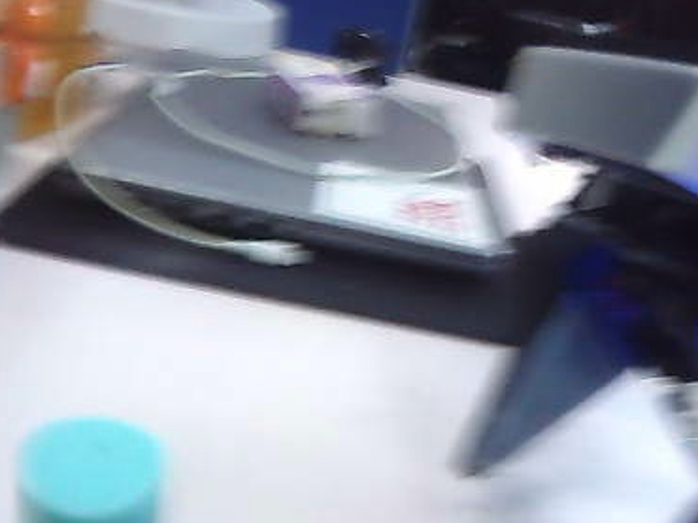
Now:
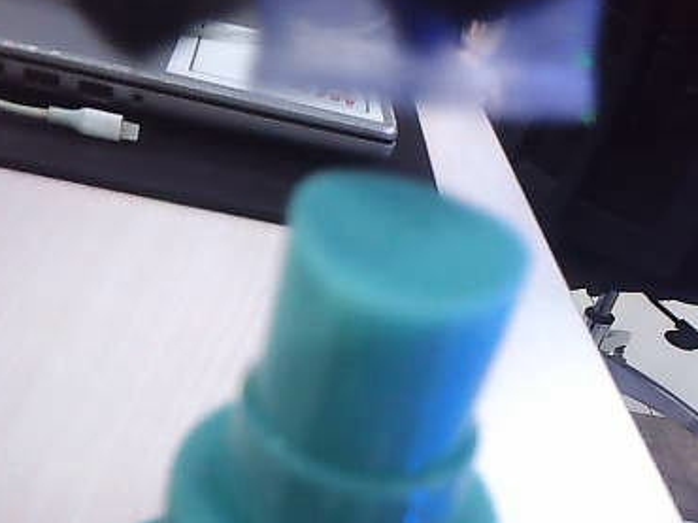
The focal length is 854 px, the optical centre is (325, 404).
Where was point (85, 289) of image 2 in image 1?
[277, 377]
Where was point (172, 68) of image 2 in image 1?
[317, 210]
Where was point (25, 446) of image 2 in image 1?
[259, 484]
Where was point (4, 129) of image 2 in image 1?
[200, 257]
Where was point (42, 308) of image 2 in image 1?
[251, 390]
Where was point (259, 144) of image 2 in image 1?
[388, 263]
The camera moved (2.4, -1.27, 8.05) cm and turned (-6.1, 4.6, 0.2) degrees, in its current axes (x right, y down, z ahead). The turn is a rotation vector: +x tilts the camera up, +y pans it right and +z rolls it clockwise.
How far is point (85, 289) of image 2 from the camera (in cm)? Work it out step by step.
Same point in image 1: (277, 377)
Lens distortion: small
Without the rotation = (277, 377) rotated by (6.1, -4.6, -0.2) degrees = (207, 285)
Parallax in x = 207 - 85 = 122 px
Pixels from centre = 207 - 325 = -118 px
Depth = (focal length * move right - pixels from centre * move ahead) / parallax = (854 * 2.4 - (-118) * 8.05) / 122 = (2049.6 - (-949.9)) / 122 = 2999.5 / 122 = 24.6 cm
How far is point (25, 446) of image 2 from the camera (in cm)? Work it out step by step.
Same point in image 1: (259, 484)
Lens distortion: small
Without the rotation = (259, 484) rotated by (6.1, -4.6, -0.2) degrees = (190, 393)
Parallax in x = 190 - 25 = 165 px
Pixels from centre = 190 - 325 = -135 px
Depth = (focal length * move right - pixels from centre * move ahead) / parallax = (854 * 2.4 - (-135) * 8.05) / 165 = (2049.6 - (-1086.75)) / 165 = 3136.35 / 165 = 19.0 cm
